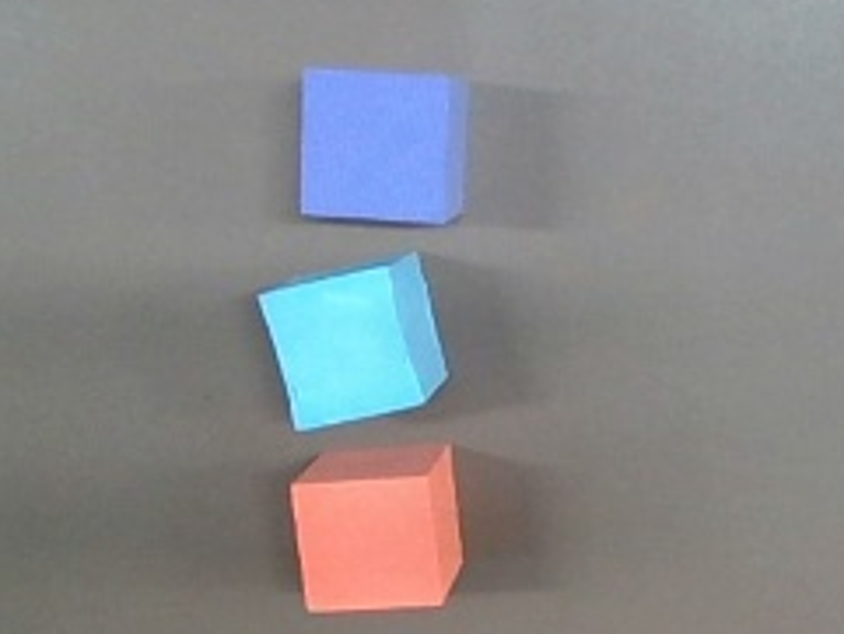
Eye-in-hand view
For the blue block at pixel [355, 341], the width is 0.07 m.
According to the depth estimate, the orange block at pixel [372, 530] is 0.60 m from the camera.
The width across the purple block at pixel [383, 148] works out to 0.07 m.
